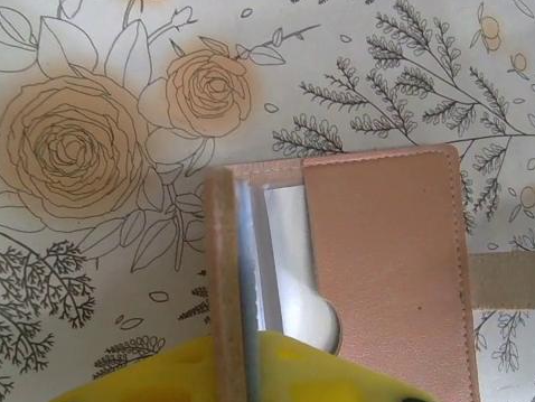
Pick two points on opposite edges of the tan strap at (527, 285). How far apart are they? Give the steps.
Physical span ≈ 2.0 cm
Edge pixels: (527, 251), (527, 309)
Span in the image = 309 - 251 = 58 px
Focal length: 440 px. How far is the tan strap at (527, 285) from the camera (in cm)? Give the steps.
Distance from the camera = focal length * physical span / span in the image = 440 * 2.0 / 58 = 15.2 cm
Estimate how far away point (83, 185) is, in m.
0.12
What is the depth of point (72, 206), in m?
0.12
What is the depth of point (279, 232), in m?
0.13
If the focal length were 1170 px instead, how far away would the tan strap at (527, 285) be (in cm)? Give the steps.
Distance from the camera = focal length * physical span / span in the image = 1170 * 2.0 / 58 = 40.3 cm
